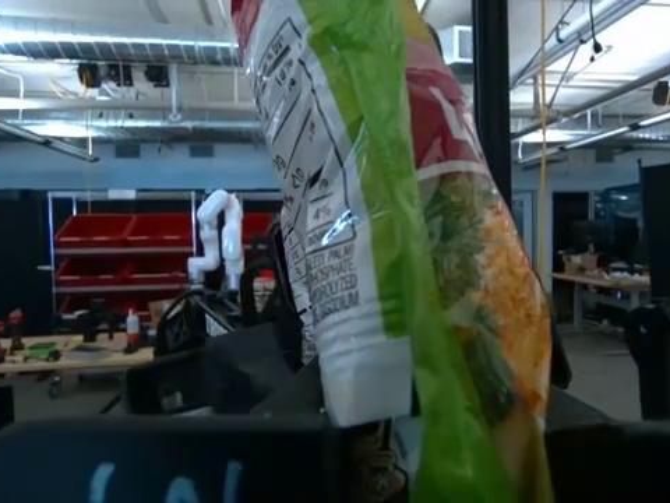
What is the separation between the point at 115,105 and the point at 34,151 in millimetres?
1122

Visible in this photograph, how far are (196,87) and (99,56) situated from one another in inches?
33.08

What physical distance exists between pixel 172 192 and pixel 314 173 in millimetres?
5126

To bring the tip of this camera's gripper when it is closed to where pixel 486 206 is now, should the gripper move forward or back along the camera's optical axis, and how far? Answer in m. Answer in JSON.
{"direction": "back", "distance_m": 0.036}

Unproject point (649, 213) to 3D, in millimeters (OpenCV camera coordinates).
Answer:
(1683, -206, 2294)

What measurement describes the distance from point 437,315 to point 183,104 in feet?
16.217

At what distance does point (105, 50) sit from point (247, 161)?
64.52 inches

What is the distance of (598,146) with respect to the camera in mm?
4865

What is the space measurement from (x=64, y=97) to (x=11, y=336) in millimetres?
2587

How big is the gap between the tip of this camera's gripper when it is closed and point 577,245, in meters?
5.667

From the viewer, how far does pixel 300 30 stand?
0.281ft

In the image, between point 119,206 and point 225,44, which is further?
point 119,206

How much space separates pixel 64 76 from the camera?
4350mm

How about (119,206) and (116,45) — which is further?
(119,206)

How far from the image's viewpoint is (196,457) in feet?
0.114

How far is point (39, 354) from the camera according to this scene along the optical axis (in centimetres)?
274.0

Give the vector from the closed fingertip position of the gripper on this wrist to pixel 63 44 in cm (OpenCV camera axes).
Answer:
(-215.7, -166.0, 359.4)

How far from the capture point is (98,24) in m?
3.699

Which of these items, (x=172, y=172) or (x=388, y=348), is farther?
(x=172, y=172)

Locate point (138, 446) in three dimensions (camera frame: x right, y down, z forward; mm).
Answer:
(-15, 15, 35)

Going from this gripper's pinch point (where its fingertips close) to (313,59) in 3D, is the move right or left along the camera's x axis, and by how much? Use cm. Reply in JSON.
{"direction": "left", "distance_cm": 2.1}

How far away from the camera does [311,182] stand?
3.11 inches

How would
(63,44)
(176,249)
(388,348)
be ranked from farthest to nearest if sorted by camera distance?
(176,249), (63,44), (388,348)

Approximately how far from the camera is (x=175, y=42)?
3728mm

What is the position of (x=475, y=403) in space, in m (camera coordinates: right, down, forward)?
(0.019, 0.021, 0.060)

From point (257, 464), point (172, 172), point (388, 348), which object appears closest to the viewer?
point (257, 464)

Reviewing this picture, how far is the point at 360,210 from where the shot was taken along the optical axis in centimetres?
7.1
